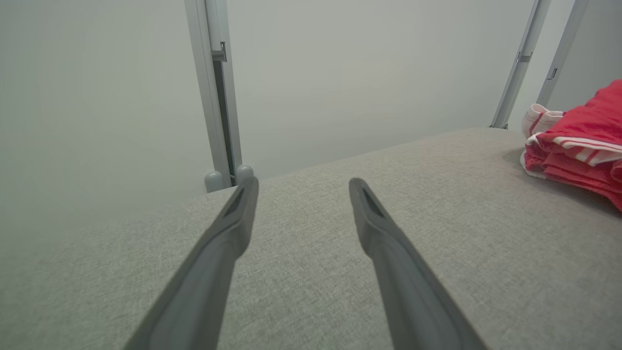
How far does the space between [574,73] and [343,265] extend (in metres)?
1.042

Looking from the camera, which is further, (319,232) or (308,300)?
(319,232)

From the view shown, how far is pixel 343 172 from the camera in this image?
0.296m

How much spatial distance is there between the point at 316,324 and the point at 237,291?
0.053 meters

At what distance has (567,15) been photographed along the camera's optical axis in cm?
68.9

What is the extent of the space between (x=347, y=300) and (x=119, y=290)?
149 mm

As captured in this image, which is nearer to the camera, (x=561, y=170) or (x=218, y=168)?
(x=561, y=170)

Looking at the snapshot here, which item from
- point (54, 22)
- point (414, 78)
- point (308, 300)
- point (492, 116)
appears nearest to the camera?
point (308, 300)

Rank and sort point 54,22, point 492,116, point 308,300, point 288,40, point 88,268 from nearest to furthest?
point 308,300, point 88,268, point 54,22, point 288,40, point 492,116

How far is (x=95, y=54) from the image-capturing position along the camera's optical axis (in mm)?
369

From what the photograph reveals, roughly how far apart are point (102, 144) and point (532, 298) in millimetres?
605

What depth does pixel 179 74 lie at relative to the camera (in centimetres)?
43.6

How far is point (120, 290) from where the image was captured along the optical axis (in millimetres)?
150

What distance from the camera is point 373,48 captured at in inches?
23.47

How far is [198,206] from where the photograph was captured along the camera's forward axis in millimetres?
244

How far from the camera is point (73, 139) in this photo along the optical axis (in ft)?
1.312

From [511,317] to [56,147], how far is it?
628 mm

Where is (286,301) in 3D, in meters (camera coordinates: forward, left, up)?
(0.141, 0.015, -0.082)

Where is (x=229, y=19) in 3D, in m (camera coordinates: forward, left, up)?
(0.436, 0.151, 0.269)

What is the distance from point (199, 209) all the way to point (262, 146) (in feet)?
1.160

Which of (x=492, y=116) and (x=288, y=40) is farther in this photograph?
(x=492, y=116)

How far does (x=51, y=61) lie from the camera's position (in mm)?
345

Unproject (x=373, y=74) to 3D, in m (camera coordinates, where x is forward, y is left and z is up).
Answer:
(0.629, -0.164, 0.239)
